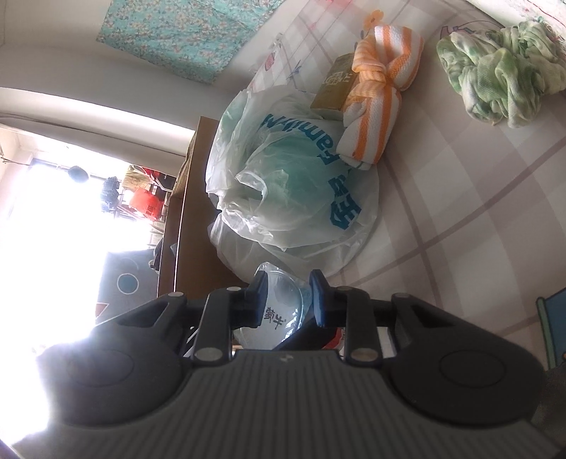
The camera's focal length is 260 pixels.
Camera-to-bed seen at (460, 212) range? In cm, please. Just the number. 14.1
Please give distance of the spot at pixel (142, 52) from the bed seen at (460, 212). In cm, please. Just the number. 226.8
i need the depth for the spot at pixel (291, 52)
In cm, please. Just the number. 45.4
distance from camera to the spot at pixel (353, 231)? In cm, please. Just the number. 21.2
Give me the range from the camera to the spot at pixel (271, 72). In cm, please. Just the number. 53.0
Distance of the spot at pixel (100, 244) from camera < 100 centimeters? no
